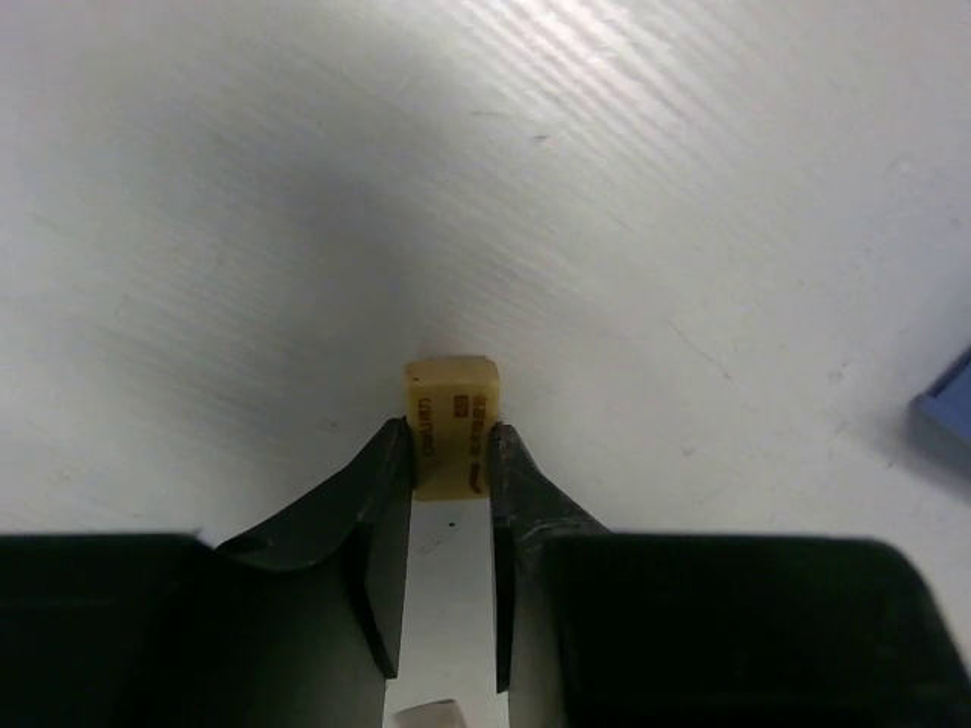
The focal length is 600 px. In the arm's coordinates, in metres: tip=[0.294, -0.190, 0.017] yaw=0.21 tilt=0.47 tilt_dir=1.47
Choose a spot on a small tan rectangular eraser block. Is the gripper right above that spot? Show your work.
Small tan rectangular eraser block: at (451, 402)
Going straight down, the gripper lands at: (452, 436)
Error right in the image ≈ 0.000 m
Error up in the image ≈ 0.013 m
Image right, in the arm's axes = (cos(yaw), sin(yaw)) = (cos(0.21), sin(0.21)) = (0.978, 0.208)
Image up, in the arm's axes = (-sin(yaw), cos(yaw)) = (-0.208, 0.978)
Move = error right × image right + error up × image up = 0.000 × (0.978, 0.208) + 0.013 × (-0.208, 0.978) = (-0.003, 0.013) m
Target = tip + move = (0.294, -0.190) + (-0.003, 0.013) = (0.291, -0.177) m
Length of the move = √((-0.003)² + 0.013²) = 0.013 m
Lined up (within 0.02 m)? 0.013 < 0.02, so yes
